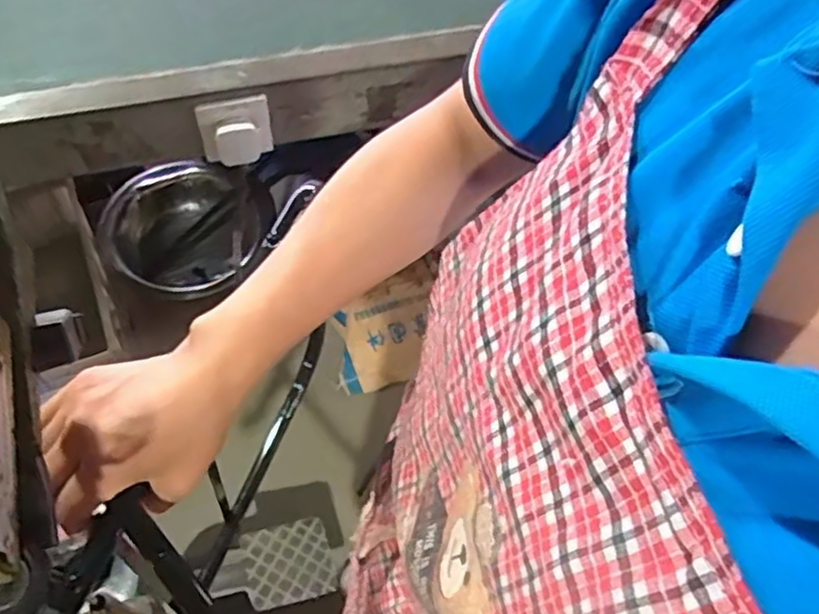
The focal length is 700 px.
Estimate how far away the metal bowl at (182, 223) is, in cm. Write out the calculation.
Edge pixels: (96, 231), (263, 231)
Actual size ≈ 39.3 cm
Size in pixels = 263 - 96 = 167 px
Depth = focal length · actual size / size in pixels = 700 · 39.3 / 167 = 164.7 cm
